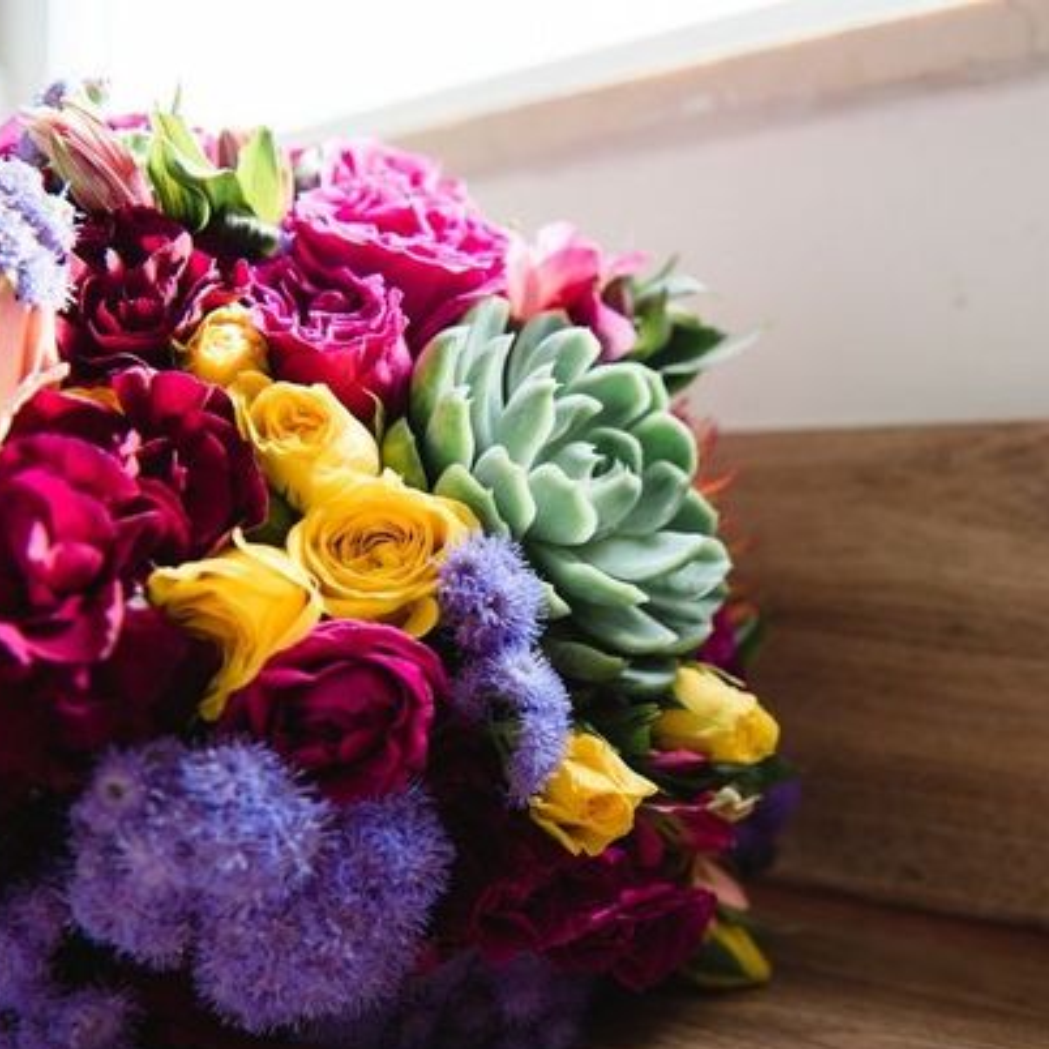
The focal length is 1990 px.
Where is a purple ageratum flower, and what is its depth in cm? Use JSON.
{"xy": [332, 922], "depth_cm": 42.2}
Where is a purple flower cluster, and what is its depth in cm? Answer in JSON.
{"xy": [254, 880], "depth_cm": 40.7}
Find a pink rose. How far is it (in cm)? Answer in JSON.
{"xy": [345, 708], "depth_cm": 42.0}
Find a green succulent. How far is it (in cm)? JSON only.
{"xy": [572, 489], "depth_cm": 46.1}
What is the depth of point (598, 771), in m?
0.456
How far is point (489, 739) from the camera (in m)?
0.451
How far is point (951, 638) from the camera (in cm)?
62.3
